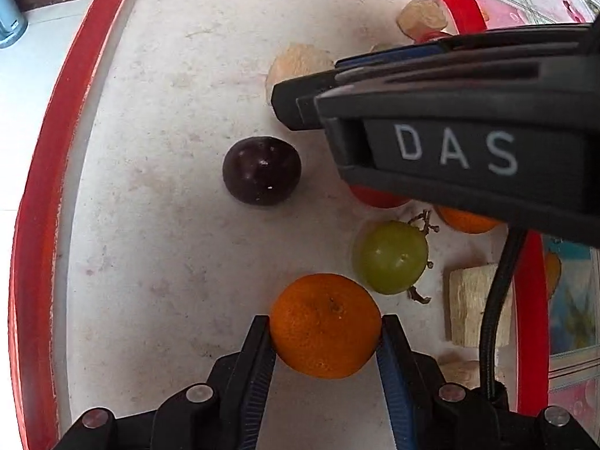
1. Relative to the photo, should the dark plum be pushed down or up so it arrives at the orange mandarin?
down
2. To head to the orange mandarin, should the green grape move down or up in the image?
down
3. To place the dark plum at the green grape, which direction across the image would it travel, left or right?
right
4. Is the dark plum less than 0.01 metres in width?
No
